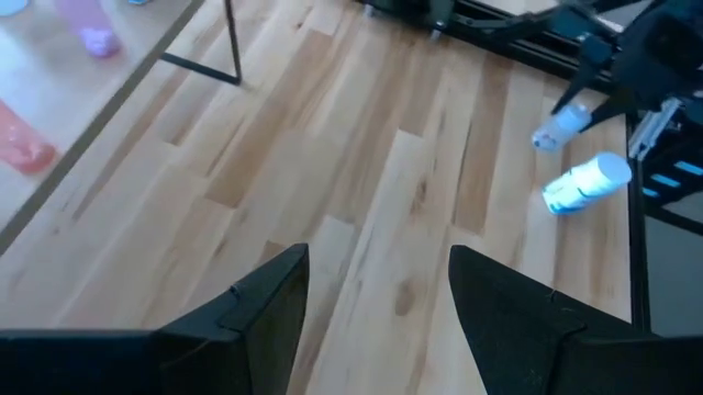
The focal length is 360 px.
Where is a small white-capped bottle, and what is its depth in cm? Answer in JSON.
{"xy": [562, 126], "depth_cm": 41.3}
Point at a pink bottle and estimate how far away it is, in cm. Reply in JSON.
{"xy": [96, 37], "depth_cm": 24.3}
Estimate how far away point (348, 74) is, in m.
0.47
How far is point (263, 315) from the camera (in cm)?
6.5
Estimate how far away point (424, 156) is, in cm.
43.6
